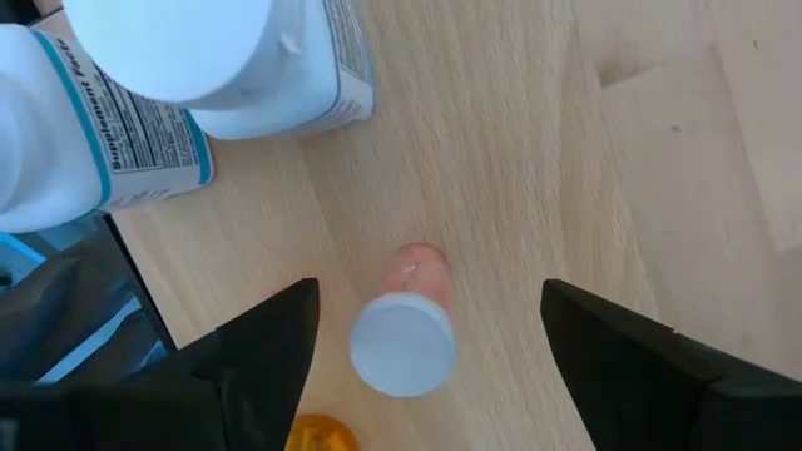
**Question:** is the printed label at (148, 144) more right than the gripper fingers
**Answer:** nope

**Question:** is the white medicine bottle at (255, 62) more right than the gripper fingers
**Answer:** nope

**Question:** Determine the vertical component, in the gripper camera image, of the white medicine bottle at (255, 62)'s offset from the gripper's pointing line.
**Answer:** 2.3 in up

**Question:** How far would my fingertips travel in a straight line to get to the small pinkish bottle at (402, 333)?
**Answer:** about 0.6 in

